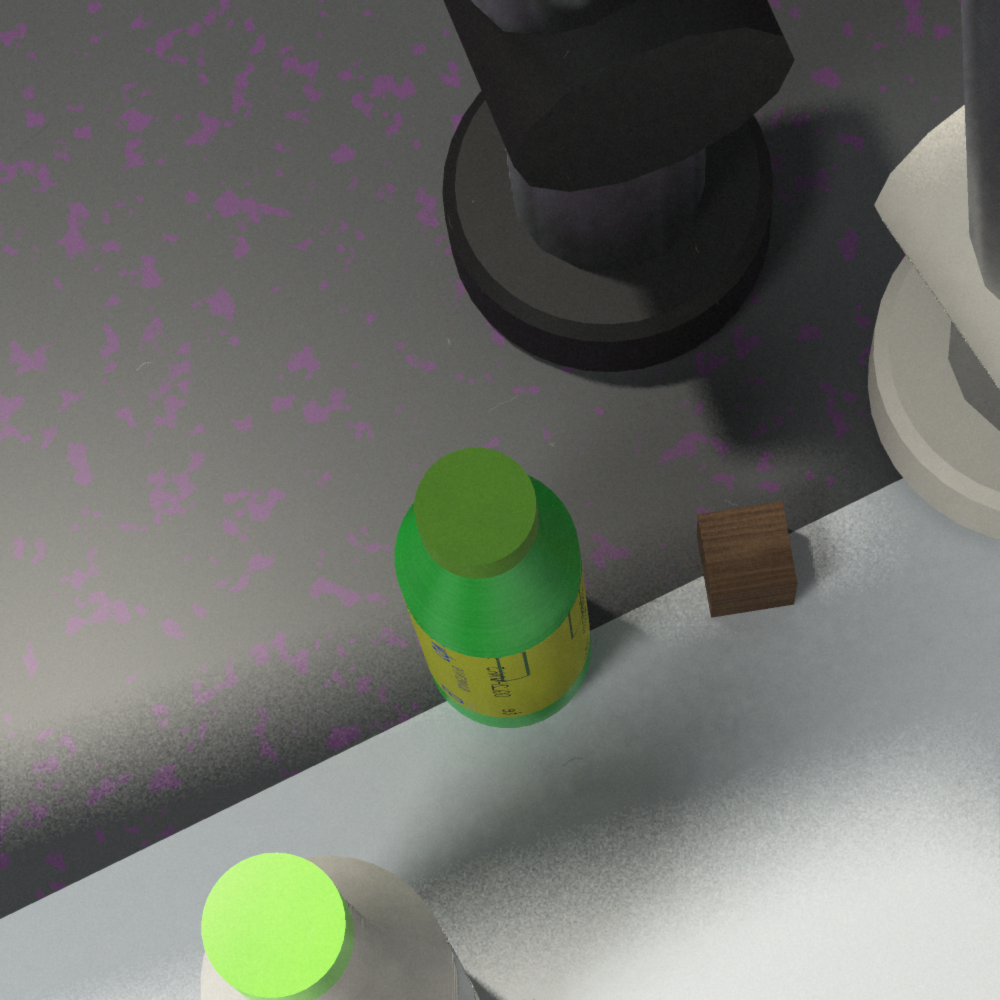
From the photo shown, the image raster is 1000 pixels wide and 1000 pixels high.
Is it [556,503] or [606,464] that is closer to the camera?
[556,503]

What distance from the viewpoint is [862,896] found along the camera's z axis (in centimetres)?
82.8

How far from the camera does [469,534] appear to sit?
71.1cm

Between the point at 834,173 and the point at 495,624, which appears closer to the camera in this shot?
the point at 495,624

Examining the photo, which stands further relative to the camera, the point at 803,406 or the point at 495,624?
the point at 803,406

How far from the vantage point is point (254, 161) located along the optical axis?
90.3 centimetres

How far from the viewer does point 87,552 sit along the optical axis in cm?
87.1

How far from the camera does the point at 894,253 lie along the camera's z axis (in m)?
0.882

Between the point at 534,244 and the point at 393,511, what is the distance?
90 mm

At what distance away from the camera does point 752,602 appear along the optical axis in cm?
84.3

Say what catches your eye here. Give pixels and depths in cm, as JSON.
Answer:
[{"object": "bottle", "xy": [495, 589], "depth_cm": 73.0}]

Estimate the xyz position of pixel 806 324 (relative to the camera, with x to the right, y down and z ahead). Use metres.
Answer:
(0.092, -0.053, 0.878)

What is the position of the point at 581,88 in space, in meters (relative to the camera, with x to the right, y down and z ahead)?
(0.019, -0.097, 0.690)

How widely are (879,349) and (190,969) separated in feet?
0.872

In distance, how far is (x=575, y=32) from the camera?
2.264ft

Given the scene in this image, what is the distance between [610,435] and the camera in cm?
87.1

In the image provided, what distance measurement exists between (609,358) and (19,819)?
219mm

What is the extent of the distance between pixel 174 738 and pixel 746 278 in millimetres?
215
